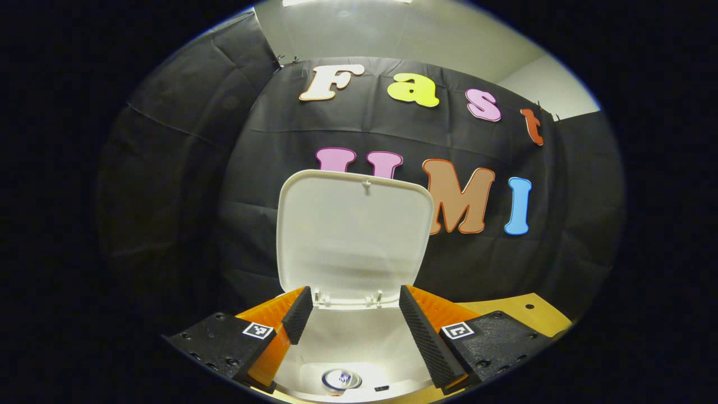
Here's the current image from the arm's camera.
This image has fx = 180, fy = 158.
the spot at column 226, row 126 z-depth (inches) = 19.5
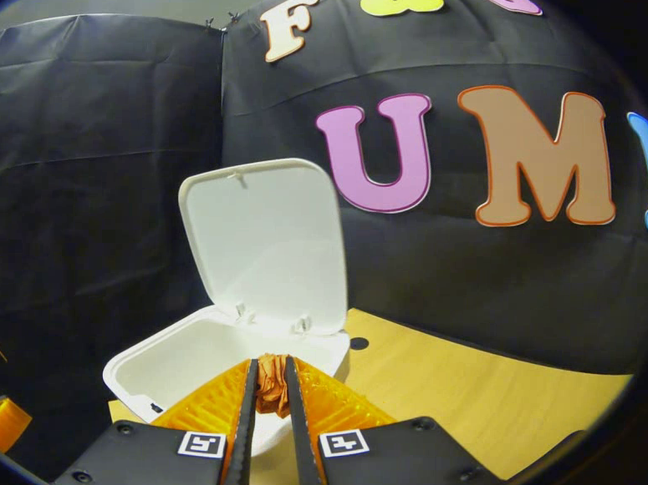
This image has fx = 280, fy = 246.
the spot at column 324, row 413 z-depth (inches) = 3.4
